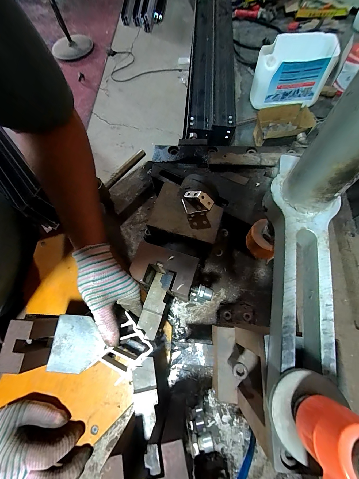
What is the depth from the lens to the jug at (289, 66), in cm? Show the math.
Edges: (257, 61), (338, 61)
True size across the view ≈ 23.8 cm
Size in the image = 338 − 257 = 81 px
Focal length ≈ 200 px
Depth = focal length × true size / size in the image = 200 × 23.8 / 81 = 58.8 cm
